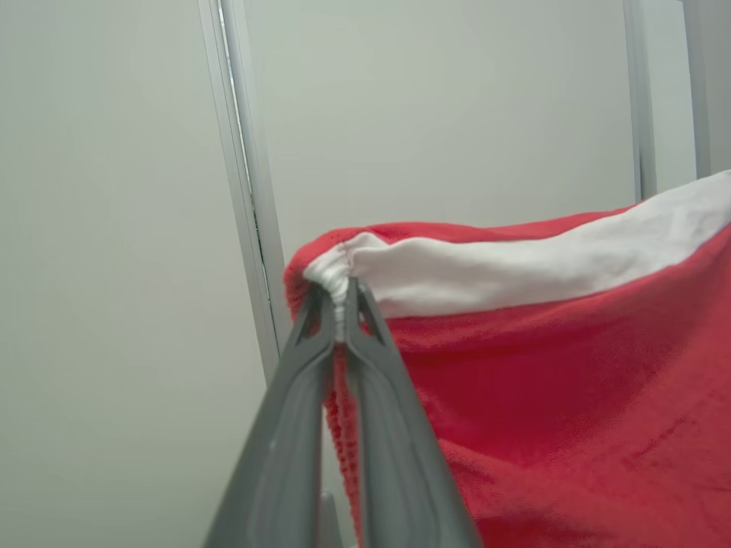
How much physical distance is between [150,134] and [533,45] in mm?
742

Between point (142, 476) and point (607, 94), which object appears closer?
point (142, 476)

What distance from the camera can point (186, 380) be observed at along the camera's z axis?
0.627m

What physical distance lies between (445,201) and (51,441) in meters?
0.812

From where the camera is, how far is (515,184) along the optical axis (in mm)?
812

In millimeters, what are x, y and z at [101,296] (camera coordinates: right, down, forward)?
(-410, 34, 559)

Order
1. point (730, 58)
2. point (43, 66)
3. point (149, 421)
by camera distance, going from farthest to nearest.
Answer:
point (730, 58)
point (149, 421)
point (43, 66)

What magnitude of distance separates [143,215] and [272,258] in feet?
0.709

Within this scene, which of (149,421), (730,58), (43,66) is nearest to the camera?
(43,66)

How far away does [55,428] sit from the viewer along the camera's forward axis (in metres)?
0.553

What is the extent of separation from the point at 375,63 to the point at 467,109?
0.720ft

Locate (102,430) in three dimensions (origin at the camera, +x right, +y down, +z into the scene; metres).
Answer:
(-0.422, 0.252, 0.580)

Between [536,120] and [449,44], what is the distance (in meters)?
0.238

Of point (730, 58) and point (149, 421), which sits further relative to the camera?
point (730, 58)

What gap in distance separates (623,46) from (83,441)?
127.3 centimetres

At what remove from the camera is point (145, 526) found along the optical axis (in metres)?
0.622

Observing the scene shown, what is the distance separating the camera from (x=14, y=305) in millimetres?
513

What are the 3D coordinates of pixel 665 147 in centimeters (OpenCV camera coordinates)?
(63.9, -27.0, 79.4)

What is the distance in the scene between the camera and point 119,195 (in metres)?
0.553

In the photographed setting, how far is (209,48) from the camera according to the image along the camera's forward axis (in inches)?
22.85

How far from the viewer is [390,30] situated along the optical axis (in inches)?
27.46

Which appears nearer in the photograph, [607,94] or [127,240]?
[127,240]

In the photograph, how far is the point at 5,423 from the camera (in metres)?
0.524
